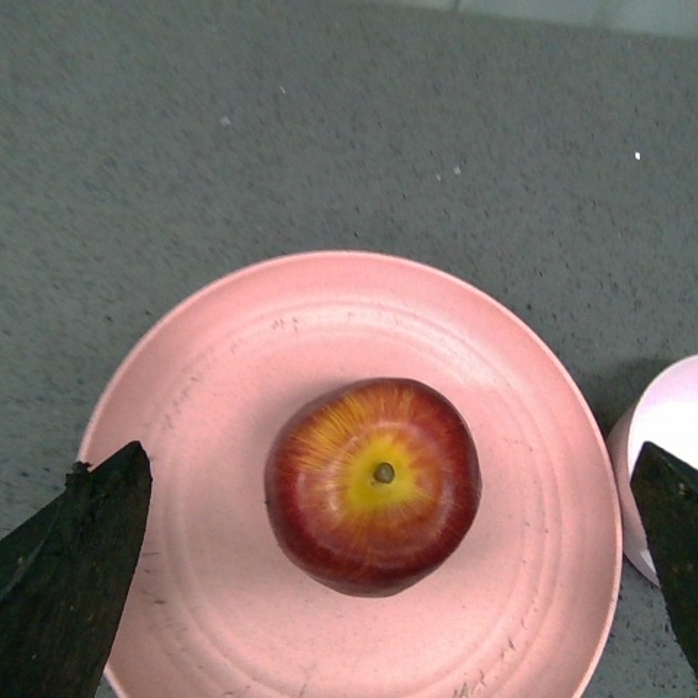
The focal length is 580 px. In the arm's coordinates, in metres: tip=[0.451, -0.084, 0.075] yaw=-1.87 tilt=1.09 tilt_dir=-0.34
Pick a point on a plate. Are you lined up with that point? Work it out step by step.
Plate: at (224, 618)
Going straight down, the gripper lands at: (330, 582)
Gap right in the image ≈ -0.036 m
Gap up in the image ≈ -0.004 m
Image right, in the arm's axes = (cos(yaw), sin(yaw)) = (cos(-1.87), sin(-1.87)) = (-0.295, -0.956)
Image up, in the arm's axes = (-sin(yaw), cos(yaw)) = (0.956, -0.295)
Move = gap right × image right + gap up × image up = -0.036 × (-0.295, -0.956) + (-0.004) × (0.956, -0.295) = (0.007, 0.036) m
New position = tip + move = (0.451, -0.084) + (0.007, 0.036) = (0.458, -0.048) m
Length of the move = √(0.007² + 0.036²) = 0.037 m
Lined up (within 0.02 m)? 0.037 ≥ 0.02, so no
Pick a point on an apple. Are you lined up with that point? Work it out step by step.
Apple: at (372, 476)
Going straight down, the gripper lands at: (330, 582)
Gap right in the image ≈ 0.012 m
Gap up in the image ≈ 0.031 m
Image right, in the arm's axes = (cos(yaw), sin(yaw)) = (cos(-1.87), sin(-1.87)) = (-0.295, -0.956)
Image up, in the arm's axes = (-sin(yaw), cos(yaw)) = (0.956, -0.295)
Move = gap right × image right + gap up × image up = 0.012 × (-0.295, -0.956) + 0.031 × (0.956, -0.295) = (0.026, -0.021) m
New position = tip + move = (0.451, -0.084) + (0.026, -0.021) = (0.477, -0.105) m
Length of the move = √(0.026² + (-0.021)²) = 0.033 m
Lined up (within 0.02 m)? 0.033 ≥ 0.02, so no
